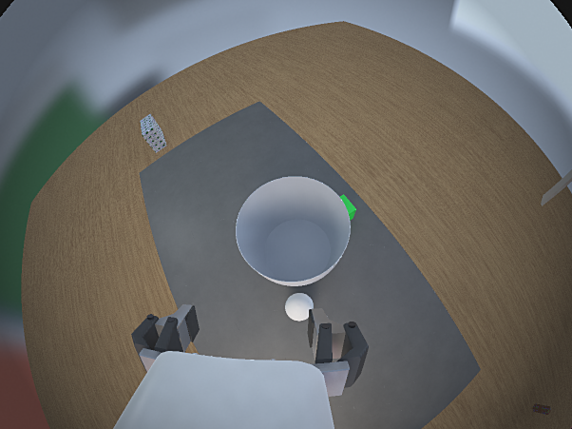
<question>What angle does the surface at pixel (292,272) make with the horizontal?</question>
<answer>about 0°</answer>
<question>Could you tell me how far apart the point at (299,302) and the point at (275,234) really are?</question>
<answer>about 211 mm</answer>
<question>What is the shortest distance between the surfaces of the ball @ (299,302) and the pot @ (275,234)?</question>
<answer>about 18 mm</answer>
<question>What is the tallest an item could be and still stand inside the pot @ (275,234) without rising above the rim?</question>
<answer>about 166 mm</answer>
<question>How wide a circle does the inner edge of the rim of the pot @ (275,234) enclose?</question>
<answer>about 226 mm</answer>
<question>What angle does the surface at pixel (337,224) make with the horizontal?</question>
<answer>about 82°</answer>
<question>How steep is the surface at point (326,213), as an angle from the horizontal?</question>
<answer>about 80°</answer>
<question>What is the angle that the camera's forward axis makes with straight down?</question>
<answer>about 27°</answer>
